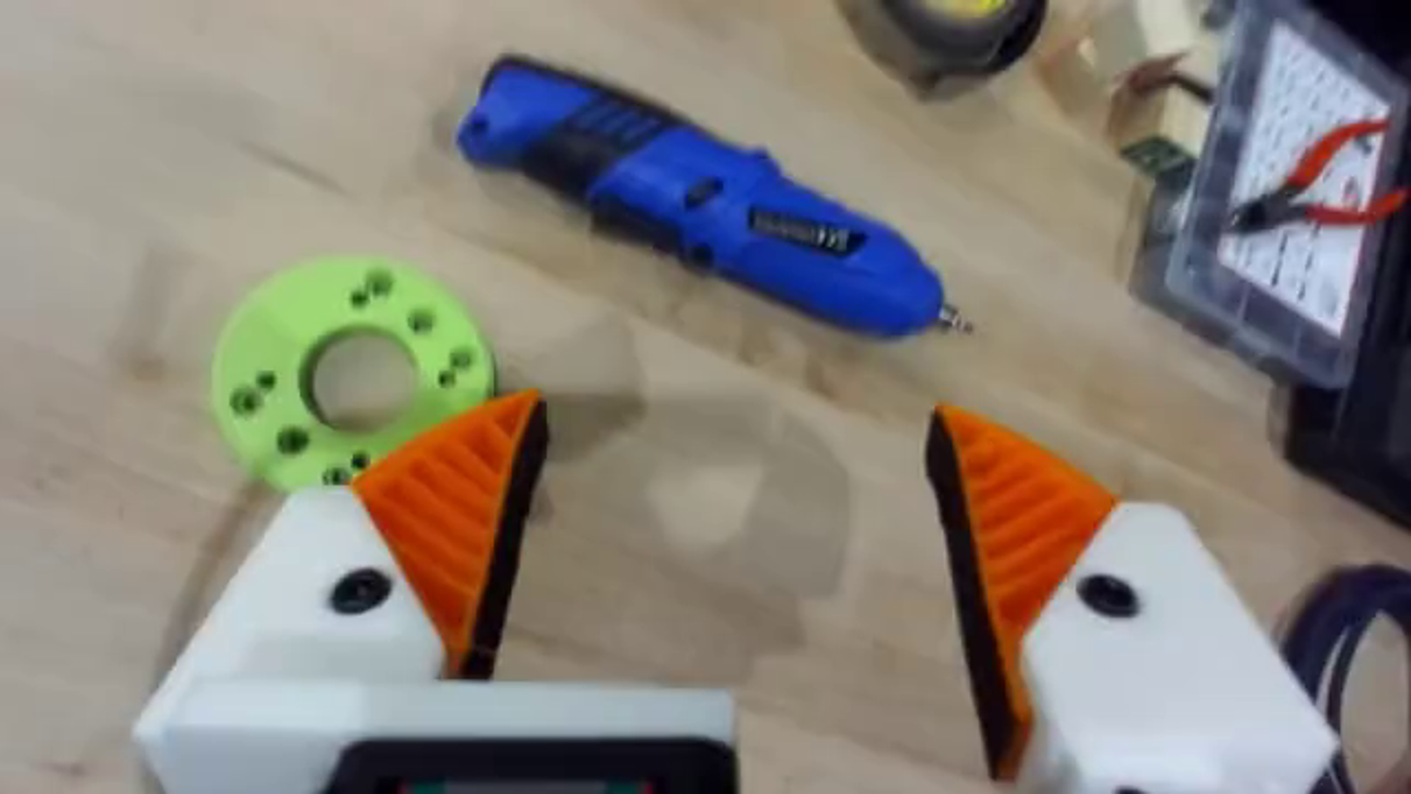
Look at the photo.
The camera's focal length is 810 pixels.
1. How much jaw opening does the blue pen-shaped electric screwdriver located at column 684, row 190 require? No need to be exact. Reply in plain English.
Looks like 0.05 m.
2. How long would the blue pen-shaped electric screwdriver located at column 684, row 190 be if I held it up to a ruler? No need to be exact. Reply in plain English.
0.20 m or so.
